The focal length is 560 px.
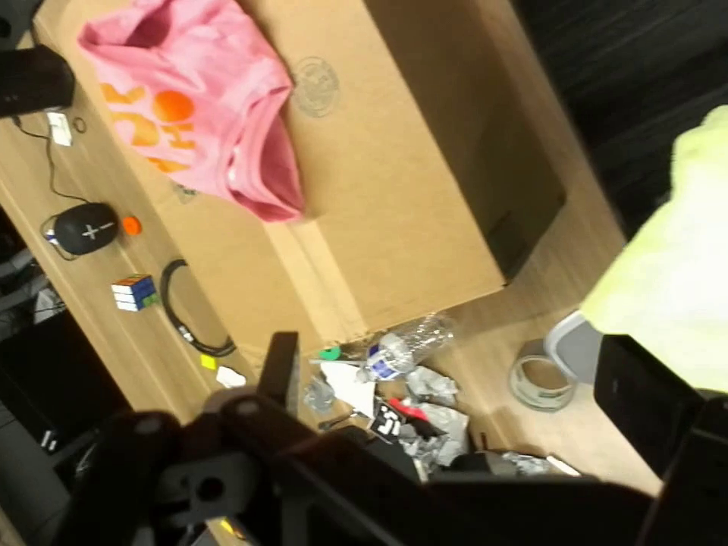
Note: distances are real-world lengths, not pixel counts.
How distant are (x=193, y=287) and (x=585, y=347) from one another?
0.867 meters

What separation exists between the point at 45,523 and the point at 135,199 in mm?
2617

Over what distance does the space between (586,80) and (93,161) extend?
1.075m

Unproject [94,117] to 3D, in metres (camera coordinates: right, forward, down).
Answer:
(-0.510, 1.039, -0.294)

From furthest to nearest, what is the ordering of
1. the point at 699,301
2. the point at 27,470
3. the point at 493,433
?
the point at 27,470
the point at 493,433
the point at 699,301

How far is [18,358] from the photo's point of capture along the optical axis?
2.268 metres

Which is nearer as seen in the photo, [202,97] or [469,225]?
[469,225]

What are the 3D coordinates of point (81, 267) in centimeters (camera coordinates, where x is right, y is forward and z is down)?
(-65.3, 126.5, -1.3)

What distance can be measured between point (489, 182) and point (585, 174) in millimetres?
211

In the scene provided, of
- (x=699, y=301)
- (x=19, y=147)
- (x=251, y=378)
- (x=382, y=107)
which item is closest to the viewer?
(x=699, y=301)

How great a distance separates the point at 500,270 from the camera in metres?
0.470

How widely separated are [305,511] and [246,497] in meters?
0.027

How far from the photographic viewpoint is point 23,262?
9.106ft

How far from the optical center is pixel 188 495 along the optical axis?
0.109 metres

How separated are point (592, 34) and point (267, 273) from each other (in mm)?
1013

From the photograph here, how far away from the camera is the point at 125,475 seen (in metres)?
0.091

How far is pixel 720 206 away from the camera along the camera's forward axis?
0.273 m

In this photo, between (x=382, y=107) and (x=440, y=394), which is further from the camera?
(x=440, y=394)

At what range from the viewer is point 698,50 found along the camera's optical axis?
3.793 ft

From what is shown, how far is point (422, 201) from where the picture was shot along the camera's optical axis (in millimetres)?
480

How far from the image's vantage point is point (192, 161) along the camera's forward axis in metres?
0.518

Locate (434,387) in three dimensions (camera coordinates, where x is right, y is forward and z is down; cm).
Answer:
(11.0, 86.9, 17.8)
